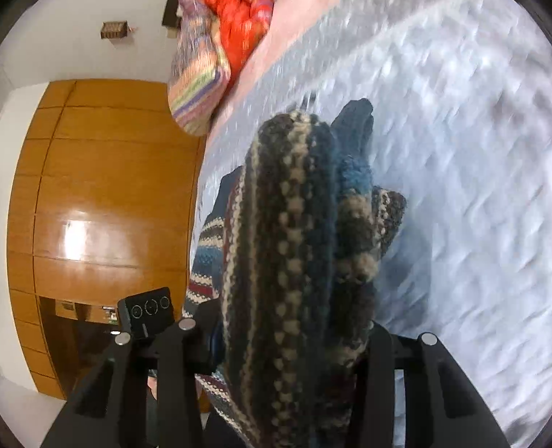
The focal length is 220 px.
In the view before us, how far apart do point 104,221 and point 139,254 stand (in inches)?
17.82

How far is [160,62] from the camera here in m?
1.438

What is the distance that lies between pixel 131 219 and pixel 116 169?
1.641 feet

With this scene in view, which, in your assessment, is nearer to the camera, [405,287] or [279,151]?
[279,151]

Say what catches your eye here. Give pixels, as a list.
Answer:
- grey quilted bedspread (474, 172)

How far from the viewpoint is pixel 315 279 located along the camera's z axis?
6.7 centimetres

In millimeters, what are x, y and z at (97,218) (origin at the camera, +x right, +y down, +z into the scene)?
(-1586, -66, 1533)

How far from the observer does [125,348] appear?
0.197 feet

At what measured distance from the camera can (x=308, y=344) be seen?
6.4cm

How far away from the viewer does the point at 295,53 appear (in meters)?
0.321

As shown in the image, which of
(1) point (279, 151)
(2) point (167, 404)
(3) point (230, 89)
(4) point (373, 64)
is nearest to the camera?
(2) point (167, 404)

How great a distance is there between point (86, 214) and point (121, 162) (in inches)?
23.01

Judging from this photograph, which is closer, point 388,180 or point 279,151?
point 279,151

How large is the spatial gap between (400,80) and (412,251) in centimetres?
15.8

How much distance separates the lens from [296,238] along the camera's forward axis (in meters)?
0.069

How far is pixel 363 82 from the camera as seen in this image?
19.6 centimetres

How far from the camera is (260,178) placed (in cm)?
7.4

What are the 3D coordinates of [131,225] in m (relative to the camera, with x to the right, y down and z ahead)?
(-1.278, 0.003, 1.697)
